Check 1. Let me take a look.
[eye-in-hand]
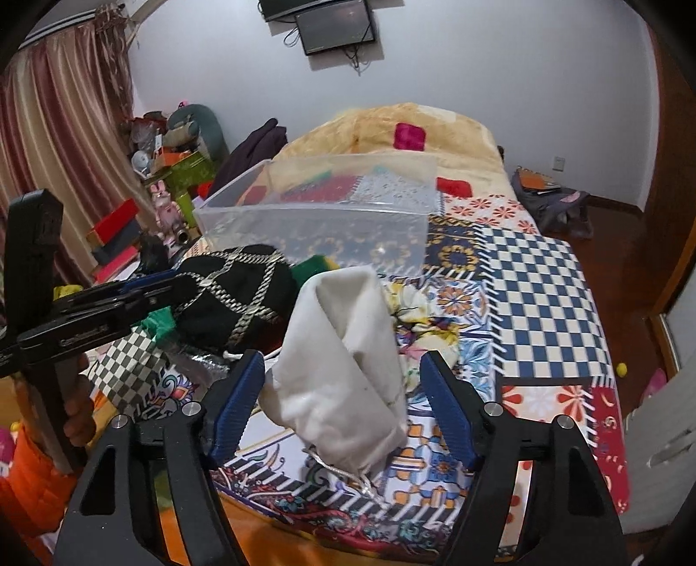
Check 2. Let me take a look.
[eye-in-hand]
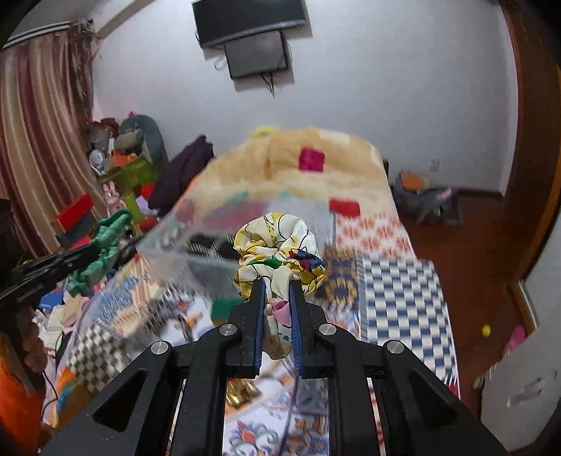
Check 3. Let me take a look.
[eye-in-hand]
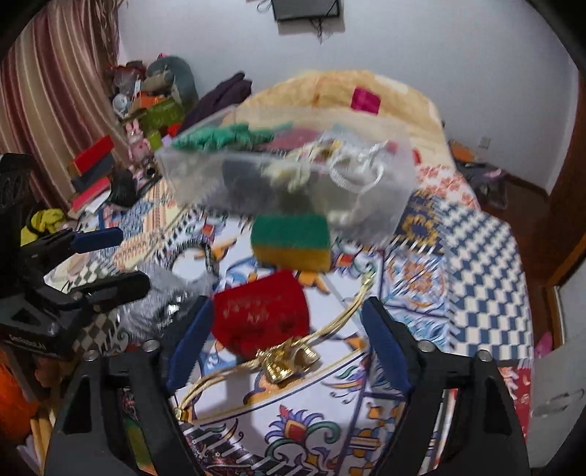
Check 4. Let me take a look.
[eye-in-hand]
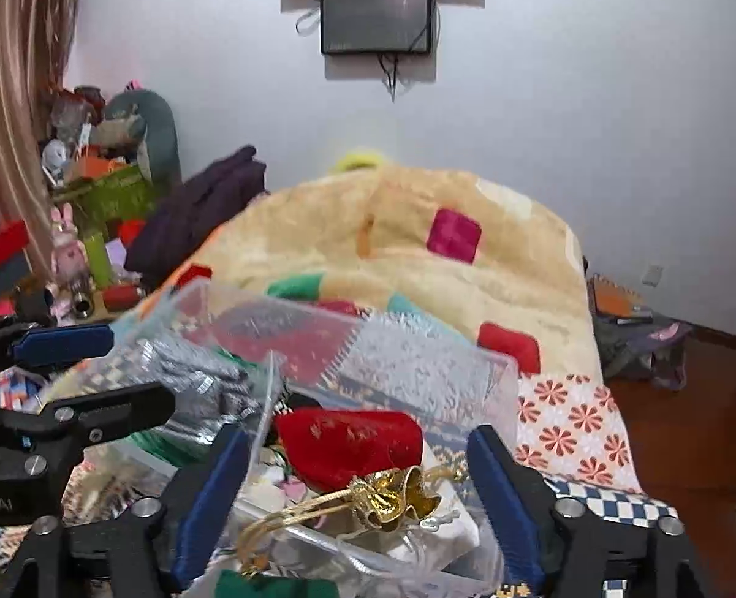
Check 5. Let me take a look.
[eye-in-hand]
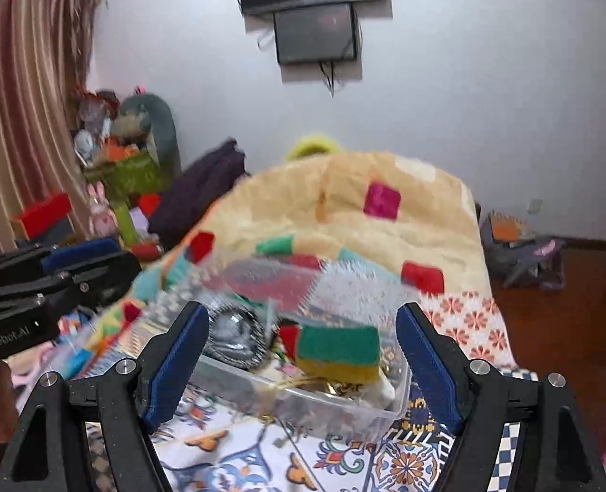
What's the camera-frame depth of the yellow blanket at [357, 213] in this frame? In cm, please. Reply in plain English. It's roughly 69.2 centimeters from the lens.
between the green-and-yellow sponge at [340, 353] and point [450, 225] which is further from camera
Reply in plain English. Point [450, 225] is further.
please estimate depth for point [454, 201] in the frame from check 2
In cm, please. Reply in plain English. Approximately 109.2 centimeters.
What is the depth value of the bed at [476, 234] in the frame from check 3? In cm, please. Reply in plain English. The camera is 19.8 centimeters from the bed at [476, 234] in the frame from check 3.
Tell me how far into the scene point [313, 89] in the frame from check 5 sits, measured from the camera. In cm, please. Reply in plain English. Point [313, 89] in the frame from check 5 sits about 135.4 centimeters away.
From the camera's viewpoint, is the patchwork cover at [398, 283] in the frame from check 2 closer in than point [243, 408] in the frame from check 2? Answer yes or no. No
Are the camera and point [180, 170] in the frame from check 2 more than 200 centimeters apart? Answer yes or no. No
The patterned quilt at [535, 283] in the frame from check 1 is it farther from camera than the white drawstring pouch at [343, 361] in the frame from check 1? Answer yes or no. Yes
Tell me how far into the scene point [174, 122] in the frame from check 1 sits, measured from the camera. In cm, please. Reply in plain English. Somewhere near 140.2 centimeters.
